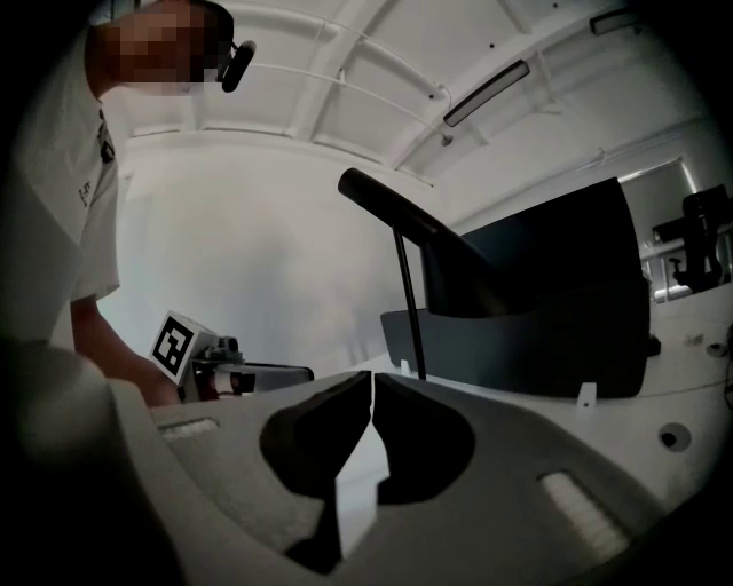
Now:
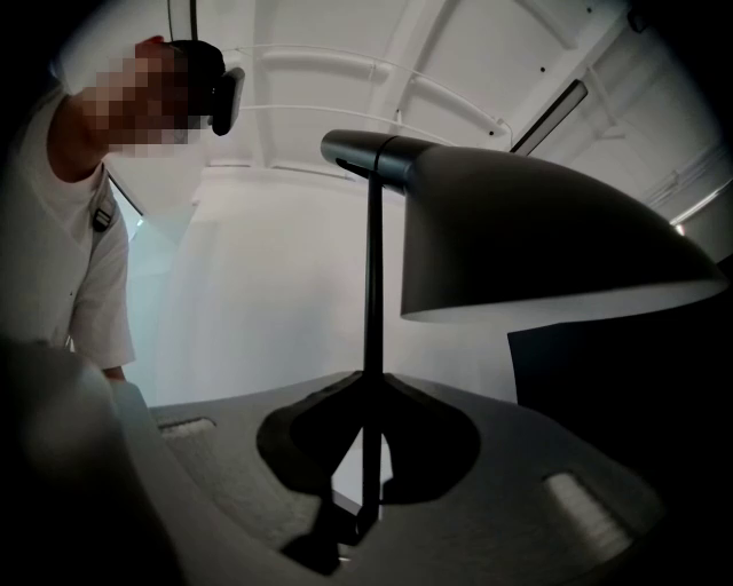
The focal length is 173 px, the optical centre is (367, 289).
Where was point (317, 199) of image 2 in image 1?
[254, 159]
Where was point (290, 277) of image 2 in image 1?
[235, 240]
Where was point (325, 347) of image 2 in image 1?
[282, 303]
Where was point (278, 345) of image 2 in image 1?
[235, 309]
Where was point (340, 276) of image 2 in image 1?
[286, 233]
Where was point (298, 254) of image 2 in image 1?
[240, 216]
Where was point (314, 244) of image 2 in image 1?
[255, 204]
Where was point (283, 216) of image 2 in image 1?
[220, 179]
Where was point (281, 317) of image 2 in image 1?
[232, 282]
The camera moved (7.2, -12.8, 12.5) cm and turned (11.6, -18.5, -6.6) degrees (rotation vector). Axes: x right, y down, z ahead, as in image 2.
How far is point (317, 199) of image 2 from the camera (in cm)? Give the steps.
In image 1: (254, 159)
Lens distortion: too large to triangulate
Estimated depth ~ 202.8 cm
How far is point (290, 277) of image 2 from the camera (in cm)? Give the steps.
In image 1: (235, 240)
Lens distortion: too large to triangulate
Estimated depth ~ 156.4 cm
